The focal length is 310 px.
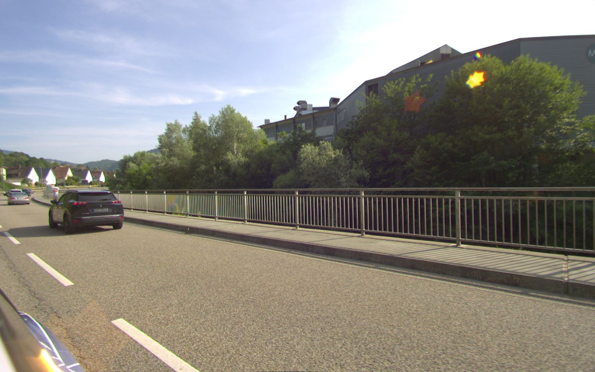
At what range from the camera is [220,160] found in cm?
4791

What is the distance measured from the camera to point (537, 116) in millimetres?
25564

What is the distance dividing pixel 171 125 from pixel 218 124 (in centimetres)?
1369

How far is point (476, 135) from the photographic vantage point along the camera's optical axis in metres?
24.8

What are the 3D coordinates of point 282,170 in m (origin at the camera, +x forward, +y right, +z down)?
(37.90, -1.29, -1.78)

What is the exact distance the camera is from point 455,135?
29519 millimetres

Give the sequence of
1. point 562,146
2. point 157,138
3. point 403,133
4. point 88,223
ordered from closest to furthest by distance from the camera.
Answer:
point 88,223 → point 562,146 → point 403,133 → point 157,138

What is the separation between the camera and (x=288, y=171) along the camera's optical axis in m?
38.8

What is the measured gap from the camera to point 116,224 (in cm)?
1007

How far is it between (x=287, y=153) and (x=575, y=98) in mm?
32337

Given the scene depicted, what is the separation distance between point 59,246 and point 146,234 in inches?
101

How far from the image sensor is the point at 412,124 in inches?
1233

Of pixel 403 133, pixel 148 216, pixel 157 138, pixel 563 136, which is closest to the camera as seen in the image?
pixel 148 216

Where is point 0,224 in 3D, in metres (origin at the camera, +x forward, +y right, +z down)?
(14.76, -13.94, 1.83)

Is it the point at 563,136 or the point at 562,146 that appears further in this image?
the point at 563,136

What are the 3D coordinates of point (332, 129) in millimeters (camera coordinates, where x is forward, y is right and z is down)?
(58174, 7503, -10229)

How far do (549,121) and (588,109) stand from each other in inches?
497

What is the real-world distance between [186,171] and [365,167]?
92.6ft

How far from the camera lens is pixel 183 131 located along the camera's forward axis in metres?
52.9

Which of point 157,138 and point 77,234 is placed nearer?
point 77,234

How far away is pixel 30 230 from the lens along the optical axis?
1240cm

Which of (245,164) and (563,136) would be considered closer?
(563,136)

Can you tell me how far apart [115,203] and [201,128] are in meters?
36.7
